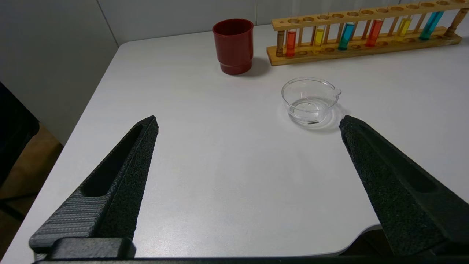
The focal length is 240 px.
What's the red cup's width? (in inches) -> The span of the red cup from edge to edge is 2.8 inches.
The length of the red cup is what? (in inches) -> The real-world length of the red cup comes to approximately 4.5 inches.
